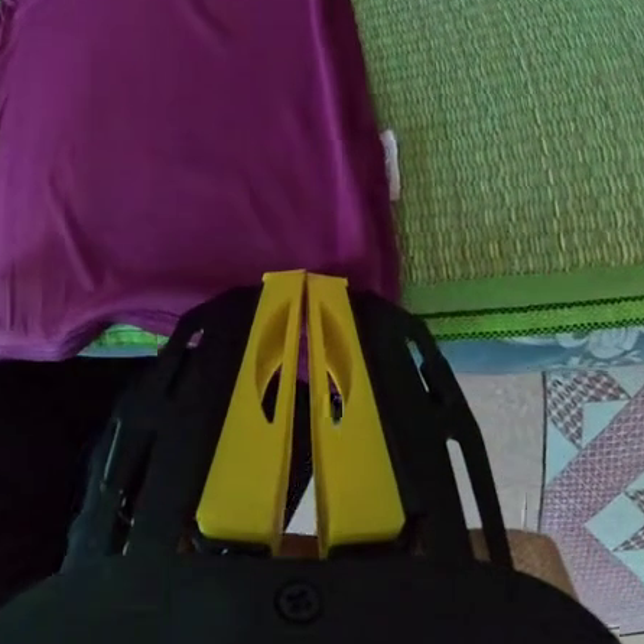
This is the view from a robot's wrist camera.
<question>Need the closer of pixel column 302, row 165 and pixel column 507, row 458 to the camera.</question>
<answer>pixel column 302, row 165</answer>
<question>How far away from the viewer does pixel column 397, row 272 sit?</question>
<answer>25.6 cm</answer>
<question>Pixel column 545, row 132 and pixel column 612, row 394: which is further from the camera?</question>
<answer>pixel column 612, row 394</answer>
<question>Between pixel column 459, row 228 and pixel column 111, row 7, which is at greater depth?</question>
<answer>pixel column 111, row 7</answer>
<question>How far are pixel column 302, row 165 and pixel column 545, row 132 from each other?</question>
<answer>17.0 cm</answer>
